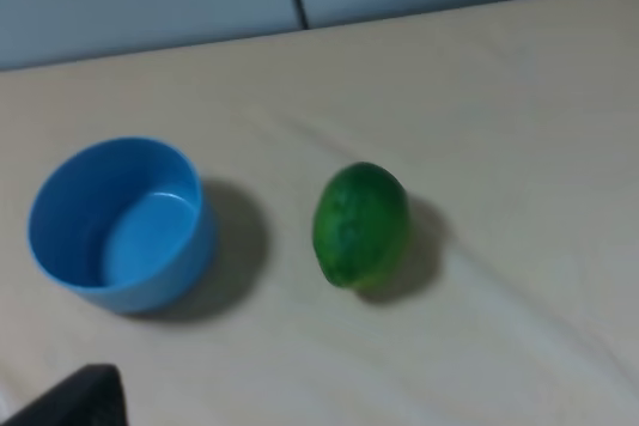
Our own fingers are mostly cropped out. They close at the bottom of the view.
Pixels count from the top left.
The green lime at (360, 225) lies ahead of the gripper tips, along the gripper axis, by 30.0 centimetres.
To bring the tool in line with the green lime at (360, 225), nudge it left.
